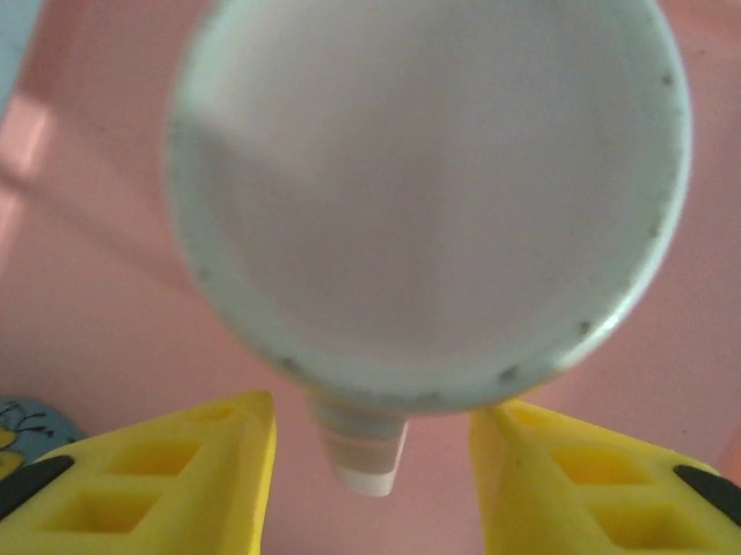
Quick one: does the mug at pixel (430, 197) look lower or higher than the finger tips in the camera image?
Higher
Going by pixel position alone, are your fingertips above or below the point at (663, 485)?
Above
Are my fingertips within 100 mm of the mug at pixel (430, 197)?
Yes
